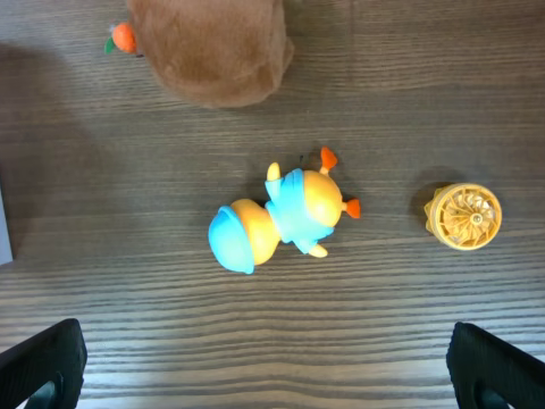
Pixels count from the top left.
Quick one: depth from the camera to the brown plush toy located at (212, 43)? Maybe 211 mm.
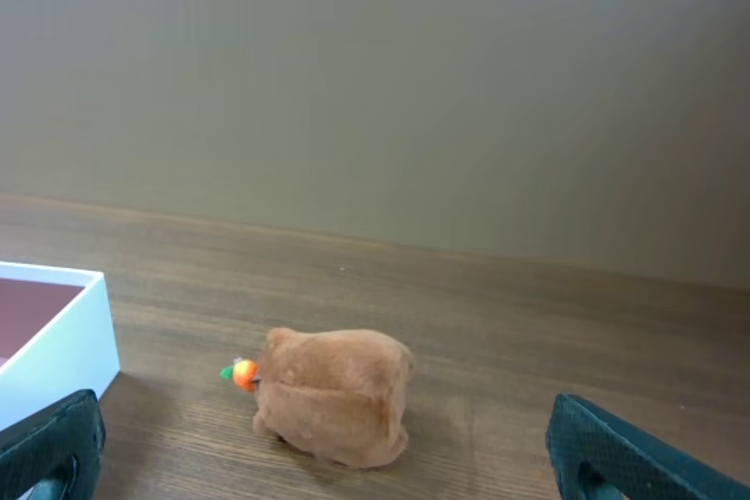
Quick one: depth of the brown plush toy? Maybe 262 mm.
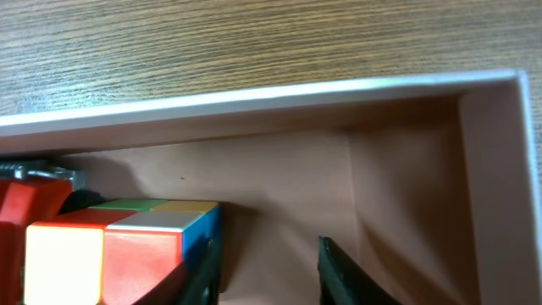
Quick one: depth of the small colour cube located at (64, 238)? Maybe 85 mm.
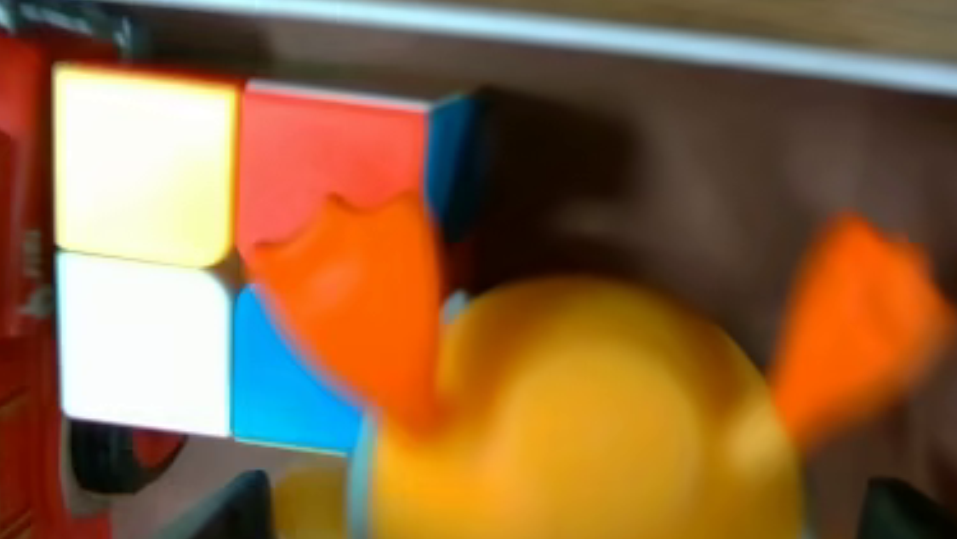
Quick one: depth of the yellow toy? Maybe 101 mm.
